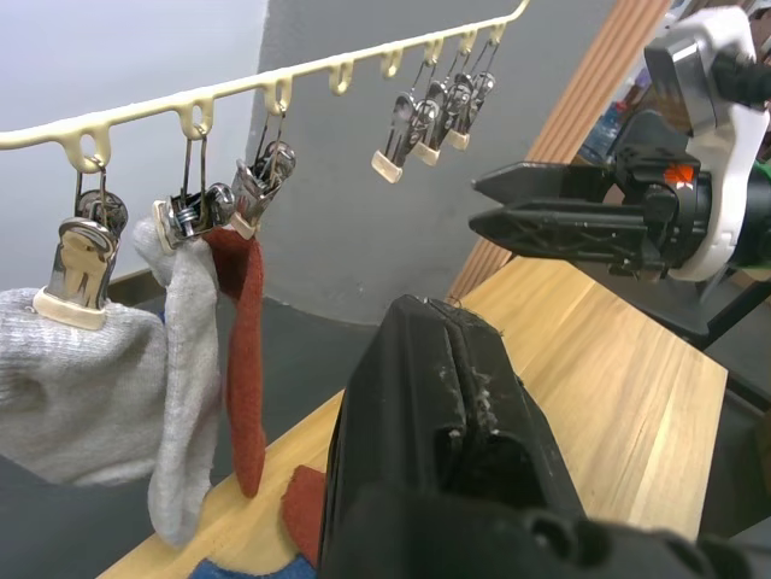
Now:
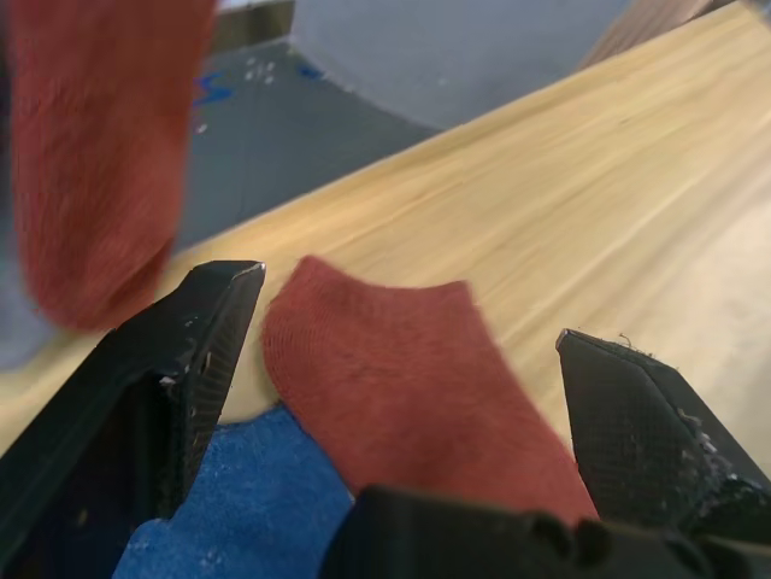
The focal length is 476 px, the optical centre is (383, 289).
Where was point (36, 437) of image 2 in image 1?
on the gripper
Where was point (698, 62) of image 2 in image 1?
[576, 305]
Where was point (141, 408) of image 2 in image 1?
on the gripper
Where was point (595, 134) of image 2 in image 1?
[518, 365]
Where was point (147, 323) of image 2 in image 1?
on the gripper
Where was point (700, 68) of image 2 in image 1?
[578, 308]
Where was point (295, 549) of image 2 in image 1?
out of view
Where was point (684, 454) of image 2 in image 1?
on the gripper
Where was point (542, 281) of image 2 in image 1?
hidden
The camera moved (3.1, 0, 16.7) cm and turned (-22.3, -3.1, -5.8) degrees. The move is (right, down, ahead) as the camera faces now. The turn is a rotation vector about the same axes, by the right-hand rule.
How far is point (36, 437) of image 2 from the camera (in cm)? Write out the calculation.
Same point in image 1: it moves with the camera, so can't triangulate
Depth by eye ≈ 5.5 cm
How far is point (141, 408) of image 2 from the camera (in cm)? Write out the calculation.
Same point in image 1: it moves with the camera, so can't triangulate
Depth by eye ≈ 6.2 cm
